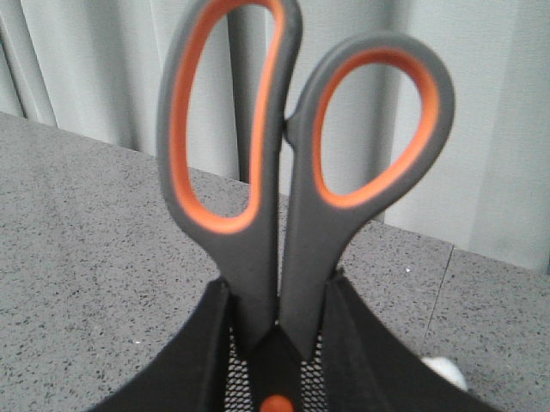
Measured from the camera, the farther of point (280, 394) and point (497, 104) is point (497, 104).
Looking at point (398, 249) and point (77, 294), the camera sits closer to point (77, 294).
Of point (41, 274) and point (385, 198), the one in front from the camera's view is point (385, 198).
Between point (385, 198) and point (497, 104), the distance is 23.8cm.
Point (265, 140) lies at roughly 9.5cm from the camera.
In the real scene, point (41, 274) and point (280, 394) are separated by 26.9cm, point to point.
